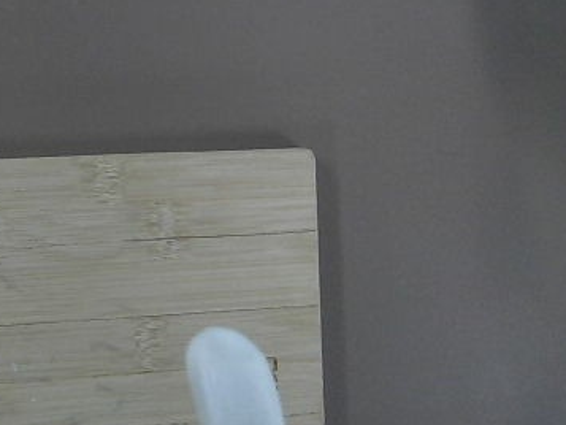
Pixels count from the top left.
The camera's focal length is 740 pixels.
Compare the depth of pixel <97, 157> and pixel <349, 287>; which is closer to the camera?
Answer: pixel <97, 157>
Find the distance between pixel <468, 156> and the camera. (in cm)
Answer: 33.0 cm
What's the spatial distance between pixel <221, 107> and pixel <349, 287> (cm)?
Answer: 9.5 cm
Distance from pixel <314, 233> to pixel <390, 395> (cm)?
Answer: 8.3 cm
